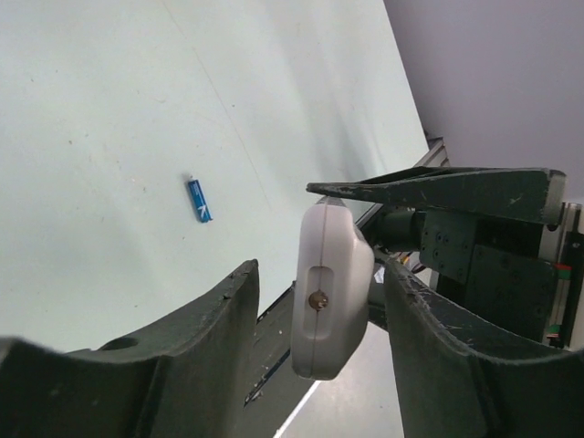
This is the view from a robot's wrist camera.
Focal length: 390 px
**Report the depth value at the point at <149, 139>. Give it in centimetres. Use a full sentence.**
The estimated depth of the point at <149, 139> from the camera is 36.9 cm.

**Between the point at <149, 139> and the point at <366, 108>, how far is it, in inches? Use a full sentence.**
The point at <149, 139> lies at a distance from the point at <366, 108> of about 14.5 in.

